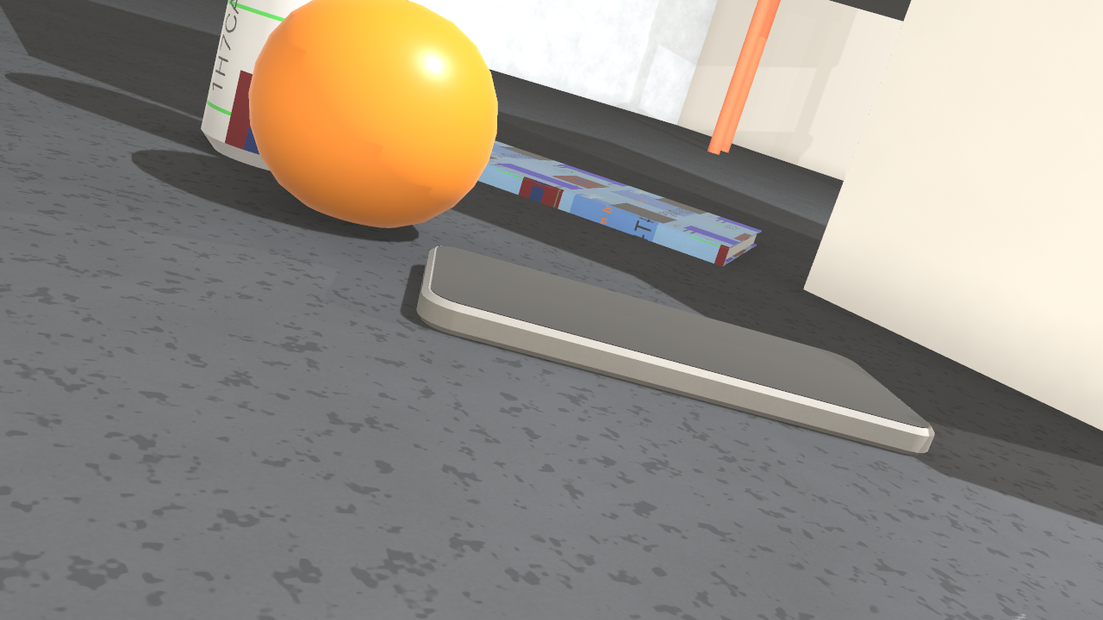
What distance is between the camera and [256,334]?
0.20 meters

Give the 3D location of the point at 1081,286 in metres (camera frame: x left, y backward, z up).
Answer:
(-0.215, -0.393, 0.010)

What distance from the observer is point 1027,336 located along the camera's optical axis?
0.41m

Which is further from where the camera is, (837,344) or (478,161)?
(837,344)

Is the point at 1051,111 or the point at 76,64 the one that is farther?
the point at 76,64

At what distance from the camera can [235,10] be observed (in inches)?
14.57

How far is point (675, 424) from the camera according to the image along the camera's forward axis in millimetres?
228

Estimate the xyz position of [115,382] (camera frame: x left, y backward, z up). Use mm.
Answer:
(72, -161, -12)

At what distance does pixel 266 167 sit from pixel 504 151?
26.6 centimetres

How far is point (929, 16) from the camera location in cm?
46.6

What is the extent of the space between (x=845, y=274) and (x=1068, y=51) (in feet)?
0.46

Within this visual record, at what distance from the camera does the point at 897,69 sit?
18.80 inches

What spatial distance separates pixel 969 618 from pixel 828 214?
3.589 feet

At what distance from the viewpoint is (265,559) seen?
0.12m

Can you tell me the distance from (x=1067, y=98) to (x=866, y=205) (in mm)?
104

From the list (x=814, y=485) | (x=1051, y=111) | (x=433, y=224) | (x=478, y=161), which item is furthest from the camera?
(x=1051, y=111)

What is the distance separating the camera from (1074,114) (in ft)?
1.32

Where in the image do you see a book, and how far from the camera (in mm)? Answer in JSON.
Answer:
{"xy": [618, 205], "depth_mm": 531}
